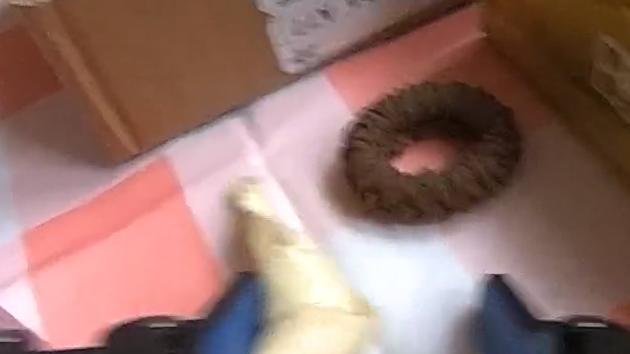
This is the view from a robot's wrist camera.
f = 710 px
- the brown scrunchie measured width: 4.8 cm.
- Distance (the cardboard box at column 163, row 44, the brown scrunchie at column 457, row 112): 8.3 cm.
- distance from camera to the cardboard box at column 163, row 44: 18.6 cm.
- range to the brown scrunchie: 19.6 cm.
